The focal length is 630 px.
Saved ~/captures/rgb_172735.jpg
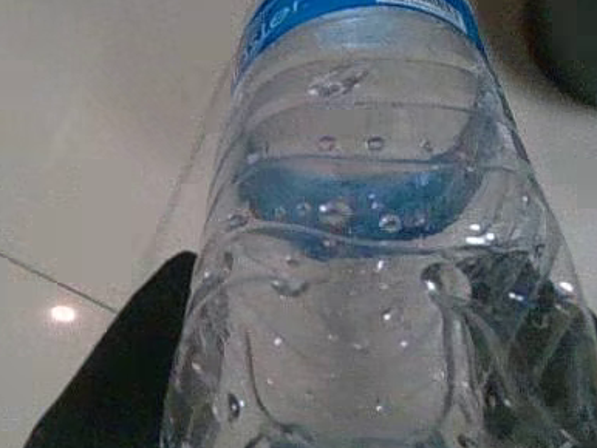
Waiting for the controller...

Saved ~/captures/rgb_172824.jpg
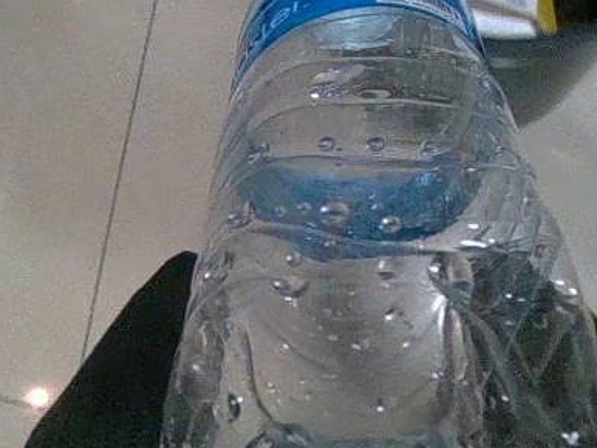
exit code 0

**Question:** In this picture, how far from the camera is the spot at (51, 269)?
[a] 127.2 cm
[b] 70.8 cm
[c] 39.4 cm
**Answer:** b

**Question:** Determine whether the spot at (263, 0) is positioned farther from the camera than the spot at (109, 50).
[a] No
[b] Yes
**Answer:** a

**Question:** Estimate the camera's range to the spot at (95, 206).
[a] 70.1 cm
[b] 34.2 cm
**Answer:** a

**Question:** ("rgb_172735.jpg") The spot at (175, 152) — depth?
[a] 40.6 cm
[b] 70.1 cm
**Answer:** b

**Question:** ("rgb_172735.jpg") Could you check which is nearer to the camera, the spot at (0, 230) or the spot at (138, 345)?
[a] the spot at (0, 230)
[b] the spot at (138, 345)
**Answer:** b

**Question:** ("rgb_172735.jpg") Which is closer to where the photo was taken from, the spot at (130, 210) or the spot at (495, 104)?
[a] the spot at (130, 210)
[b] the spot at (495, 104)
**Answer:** b

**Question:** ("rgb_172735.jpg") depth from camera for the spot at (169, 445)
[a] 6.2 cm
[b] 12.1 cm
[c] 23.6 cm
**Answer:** a

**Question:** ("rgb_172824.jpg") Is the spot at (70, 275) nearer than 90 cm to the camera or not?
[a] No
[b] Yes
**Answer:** b

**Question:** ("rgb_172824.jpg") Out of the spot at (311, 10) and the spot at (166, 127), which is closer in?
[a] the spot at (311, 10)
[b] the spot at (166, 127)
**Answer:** a

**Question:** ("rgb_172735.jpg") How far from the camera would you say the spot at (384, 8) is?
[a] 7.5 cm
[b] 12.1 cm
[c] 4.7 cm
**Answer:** b

